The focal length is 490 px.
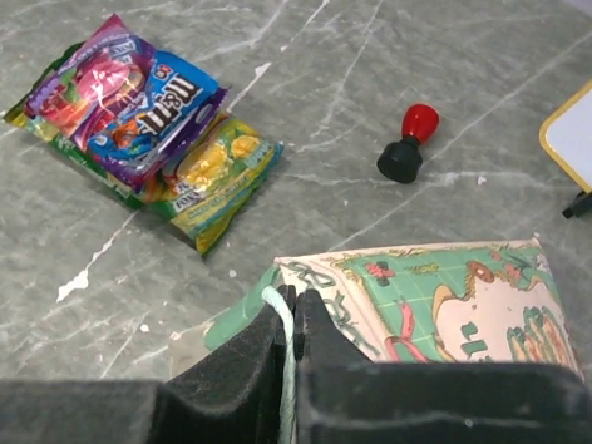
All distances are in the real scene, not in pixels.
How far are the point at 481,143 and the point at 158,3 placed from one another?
0.397 meters

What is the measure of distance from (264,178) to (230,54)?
0.159 meters

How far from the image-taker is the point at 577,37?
0.548 meters

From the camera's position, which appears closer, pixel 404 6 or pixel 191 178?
pixel 191 178

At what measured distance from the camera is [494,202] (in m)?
0.488

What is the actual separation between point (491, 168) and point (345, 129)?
156 mm

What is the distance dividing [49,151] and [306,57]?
0.952ft

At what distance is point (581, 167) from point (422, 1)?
0.263 m

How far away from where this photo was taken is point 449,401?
4.0 cm

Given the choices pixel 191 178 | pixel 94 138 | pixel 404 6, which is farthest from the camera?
pixel 404 6

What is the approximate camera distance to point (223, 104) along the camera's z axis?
0.534m

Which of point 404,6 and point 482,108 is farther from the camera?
point 404,6

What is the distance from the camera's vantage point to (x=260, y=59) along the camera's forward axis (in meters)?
0.551

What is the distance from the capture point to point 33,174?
515mm

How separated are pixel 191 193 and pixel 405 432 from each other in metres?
0.441

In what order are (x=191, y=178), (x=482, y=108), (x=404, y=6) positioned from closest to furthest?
1. (x=191, y=178)
2. (x=482, y=108)
3. (x=404, y=6)

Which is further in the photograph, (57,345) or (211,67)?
(211,67)

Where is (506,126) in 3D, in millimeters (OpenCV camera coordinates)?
(223, -102, 515)

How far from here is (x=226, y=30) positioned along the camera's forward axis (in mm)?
564

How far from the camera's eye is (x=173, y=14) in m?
0.574

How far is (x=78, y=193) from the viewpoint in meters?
0.507

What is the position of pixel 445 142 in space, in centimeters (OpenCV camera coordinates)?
(15.7, -8.3, 51.1)

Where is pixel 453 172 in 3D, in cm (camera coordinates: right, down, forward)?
(16.1, -5.1, 50.0)
